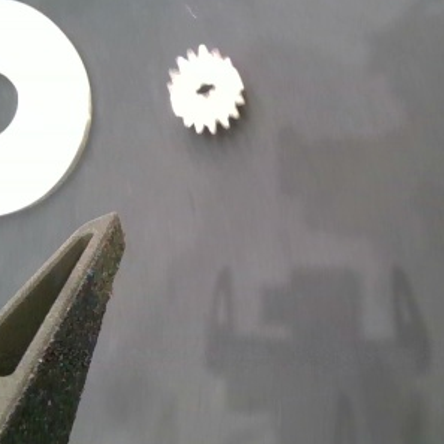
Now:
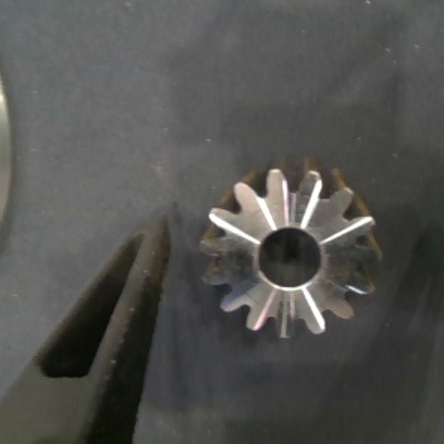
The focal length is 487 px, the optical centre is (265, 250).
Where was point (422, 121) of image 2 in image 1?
[260, 49]
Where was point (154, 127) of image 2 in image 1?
[151, 78]
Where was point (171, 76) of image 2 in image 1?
[156, 56]
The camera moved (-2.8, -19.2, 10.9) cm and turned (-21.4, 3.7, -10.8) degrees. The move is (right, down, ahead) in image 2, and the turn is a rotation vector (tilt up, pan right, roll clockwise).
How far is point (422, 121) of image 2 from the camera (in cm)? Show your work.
Match in image 1: (260, 49)
Lens distortion: small
Corrected for the turn = (260, 49) rotated by (21.4, -3.7, 10.8) degrees = (291, -216)
Shift in y = -216 - 121 = -337 px
Pixels from centre = -216 - 250 = -466 px
Depth = (focal length * move down - pixels from centre * move ahead) / shift = (487 * (-19.2) - (-466) * 10.9) / (-337) = (-9350.4 - (-5079.4)) / (-337) = -4271 / (-337) = 12.7 cm
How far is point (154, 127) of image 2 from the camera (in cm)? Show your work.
Match in image 1: (151, 78)
Lens distortion: small
Corrected for the turn = (151, 78) rotated by (21.4, -3.7, 10.8) degrees = (147, -206)
Shift in y = -206 - 127 = -333 px
Pixels from centre = -206 - 250 = -456 px
Depth = (focal length * move down - pixels from centre * move ahead) / shift = (487 * (-19.2) - (-456) * 10.9) / (-333) = (-9350.4 - (-4970.4)) / (-333) = -4380 / (-333) = 13.2 cm
